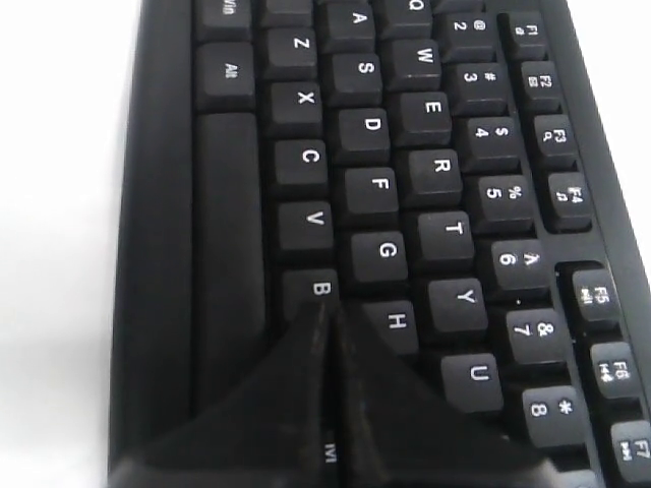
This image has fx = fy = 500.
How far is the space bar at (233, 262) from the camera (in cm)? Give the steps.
True size ≈ 1.8 cm
Edge pixels: (195, 263), (263, 262)
Apparent size = √((263 − 195)² + (263 − 262)²) = 68 px
Distance from the camera = focal length × true size / apparent size = 500 × 1.8 / 68 = 13.2 cm
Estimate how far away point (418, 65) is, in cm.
15.3
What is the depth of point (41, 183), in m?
0.148
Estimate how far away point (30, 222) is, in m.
0.144
